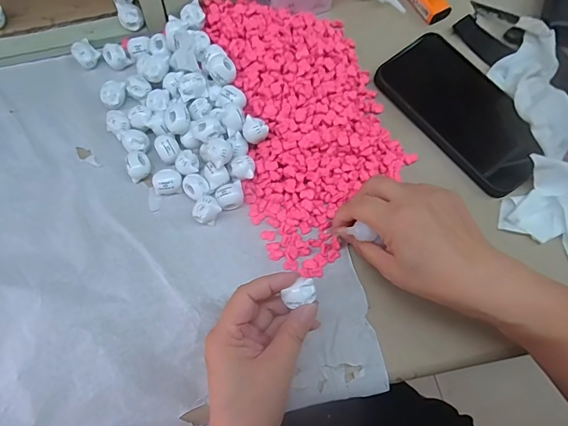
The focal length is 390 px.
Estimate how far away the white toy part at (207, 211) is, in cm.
34.2
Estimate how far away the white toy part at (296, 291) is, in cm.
28.8
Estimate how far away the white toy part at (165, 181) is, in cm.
35.4
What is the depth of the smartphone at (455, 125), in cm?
35.5
